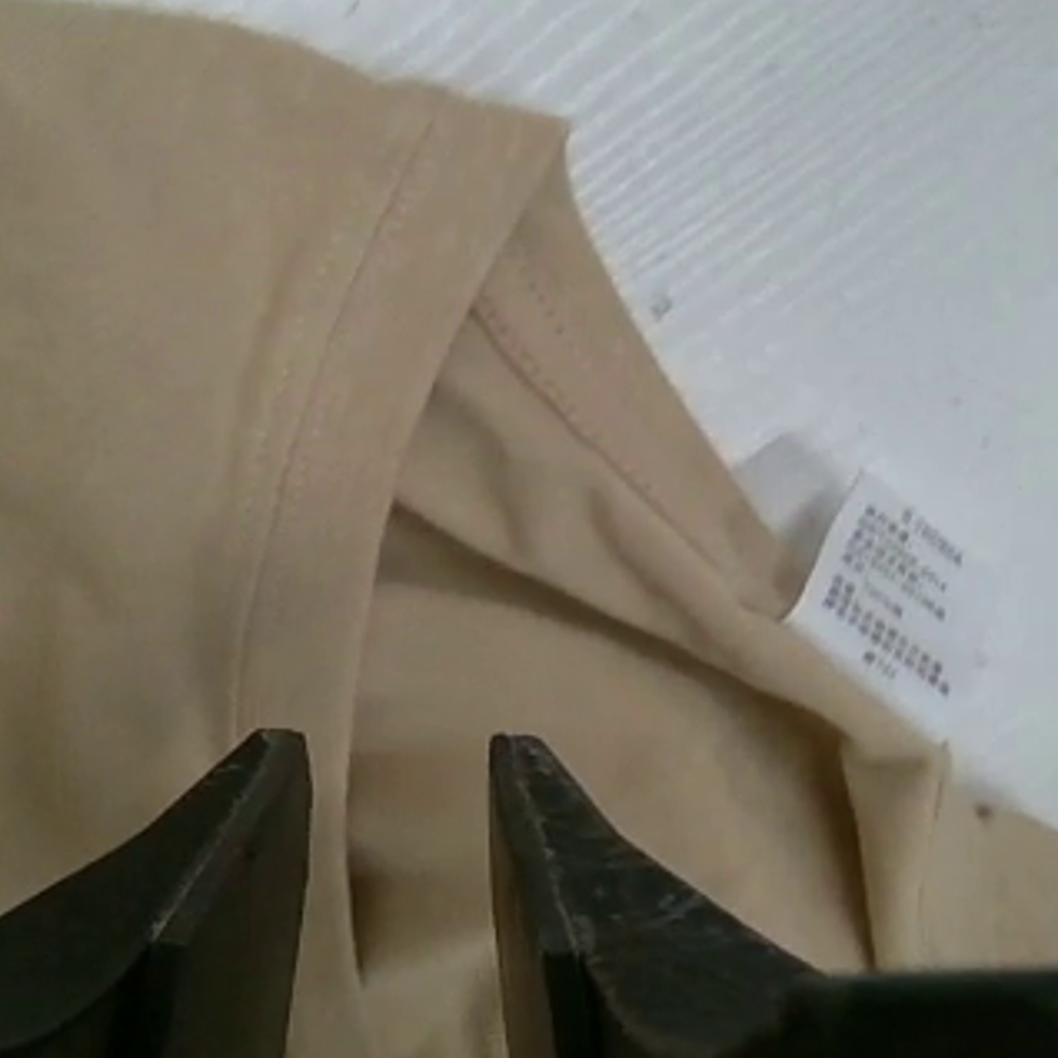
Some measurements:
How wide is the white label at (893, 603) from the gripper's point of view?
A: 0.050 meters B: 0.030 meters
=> B
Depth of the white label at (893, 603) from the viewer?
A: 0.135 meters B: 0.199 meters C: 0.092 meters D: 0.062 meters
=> B
